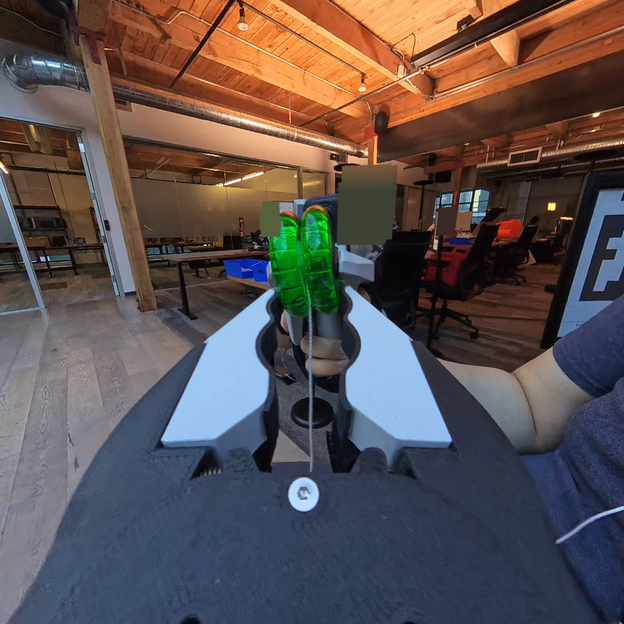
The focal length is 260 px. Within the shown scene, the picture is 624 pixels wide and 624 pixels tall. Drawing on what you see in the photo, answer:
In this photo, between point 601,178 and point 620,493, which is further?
point 601,178

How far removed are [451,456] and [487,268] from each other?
491.1 centimetres

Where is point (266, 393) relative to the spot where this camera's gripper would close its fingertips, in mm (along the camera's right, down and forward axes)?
(-12, 38, -78)

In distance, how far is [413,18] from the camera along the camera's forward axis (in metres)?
3.21

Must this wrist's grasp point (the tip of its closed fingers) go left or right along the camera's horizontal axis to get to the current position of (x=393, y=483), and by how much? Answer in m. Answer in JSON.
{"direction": "right", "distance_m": 0.017}

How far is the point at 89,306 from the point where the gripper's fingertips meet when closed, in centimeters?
491.2

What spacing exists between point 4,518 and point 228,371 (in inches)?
62.35

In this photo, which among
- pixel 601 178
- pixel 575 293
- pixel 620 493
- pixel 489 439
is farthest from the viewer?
pixel 575 293

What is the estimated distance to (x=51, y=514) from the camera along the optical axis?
96.9 centimetres

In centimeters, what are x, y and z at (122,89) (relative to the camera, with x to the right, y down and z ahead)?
(-227.8, -266.8, 314.5)

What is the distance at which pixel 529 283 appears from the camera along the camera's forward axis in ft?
15.18

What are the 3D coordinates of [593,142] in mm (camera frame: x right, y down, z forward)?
(5371, -3232, 4993)

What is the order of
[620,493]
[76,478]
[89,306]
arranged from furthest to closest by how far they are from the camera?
[89,306] > [76,478] > [620,493]

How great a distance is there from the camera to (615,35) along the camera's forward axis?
3117 millimetres

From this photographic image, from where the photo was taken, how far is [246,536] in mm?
45

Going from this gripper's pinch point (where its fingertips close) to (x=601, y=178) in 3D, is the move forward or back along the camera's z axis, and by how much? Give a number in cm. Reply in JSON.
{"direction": "forward", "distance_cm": 26.8}

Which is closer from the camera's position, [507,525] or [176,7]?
[507,525]

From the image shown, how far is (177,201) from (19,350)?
3.24 m

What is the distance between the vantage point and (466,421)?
67 millimetres

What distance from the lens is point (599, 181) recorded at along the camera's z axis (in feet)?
1.39

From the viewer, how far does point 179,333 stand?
2.69m

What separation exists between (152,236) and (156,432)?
17.576 ft

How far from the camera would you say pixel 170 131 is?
4.32 m

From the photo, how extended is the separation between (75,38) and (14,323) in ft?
10.38

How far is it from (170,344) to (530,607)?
2772 mm

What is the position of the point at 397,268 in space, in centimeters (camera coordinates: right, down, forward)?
(49.4, -25.0, 151.0)

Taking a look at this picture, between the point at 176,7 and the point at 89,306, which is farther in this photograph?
the point at 89,306
